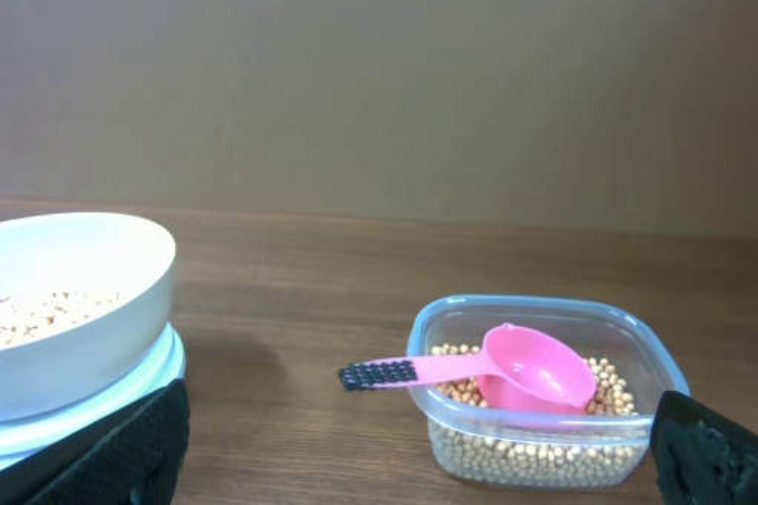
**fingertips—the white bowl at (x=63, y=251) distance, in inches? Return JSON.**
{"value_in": 14.8}

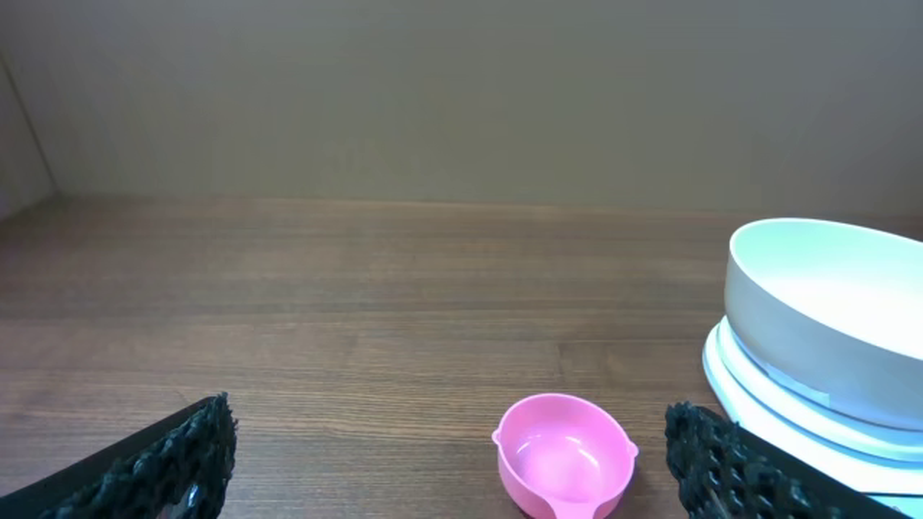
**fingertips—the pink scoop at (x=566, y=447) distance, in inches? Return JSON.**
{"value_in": 8.4}

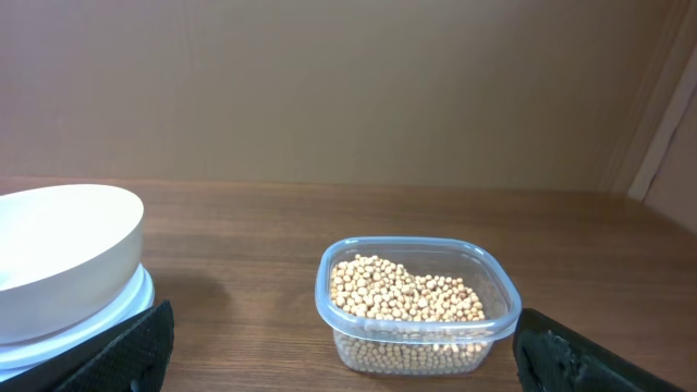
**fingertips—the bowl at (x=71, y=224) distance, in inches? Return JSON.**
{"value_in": 15.0}

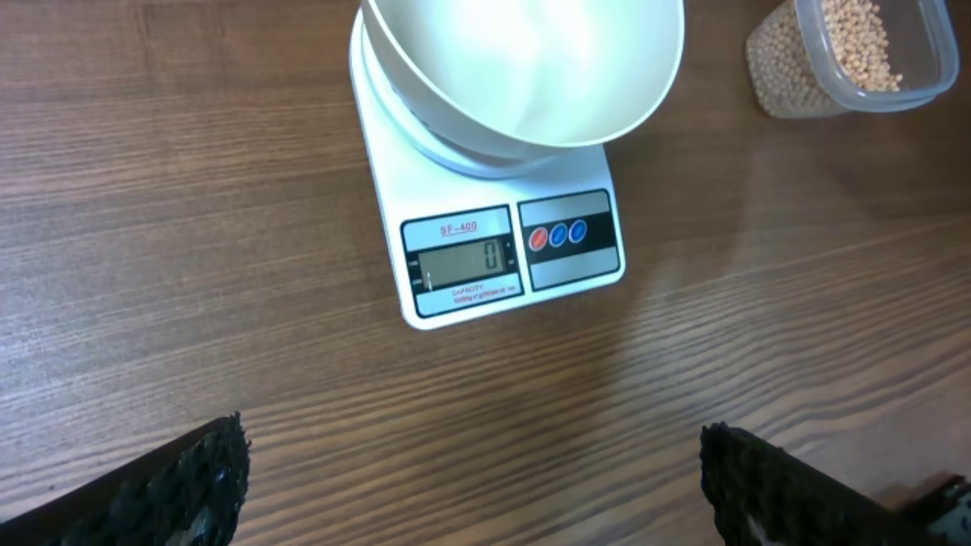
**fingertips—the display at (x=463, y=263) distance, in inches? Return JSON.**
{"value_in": 7.6}

